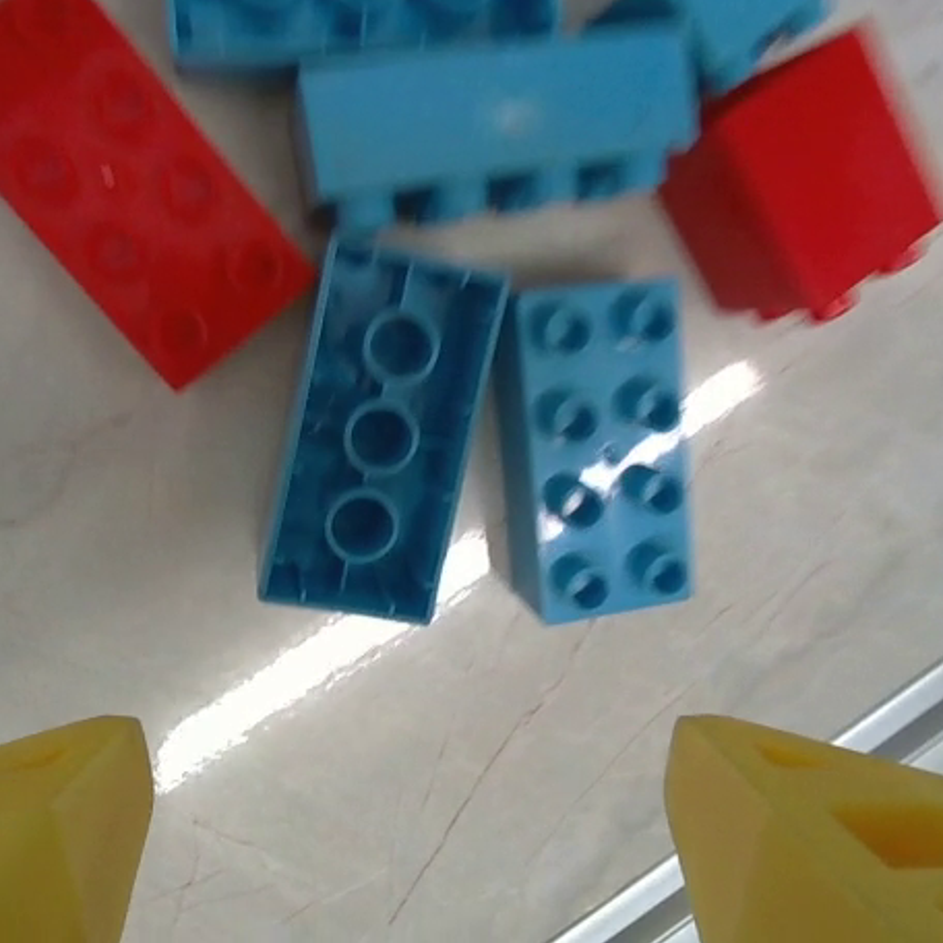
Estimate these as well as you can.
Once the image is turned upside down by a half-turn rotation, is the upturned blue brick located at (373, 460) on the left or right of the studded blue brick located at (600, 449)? right
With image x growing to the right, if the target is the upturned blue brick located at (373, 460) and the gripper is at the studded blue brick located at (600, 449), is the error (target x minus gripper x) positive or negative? negative
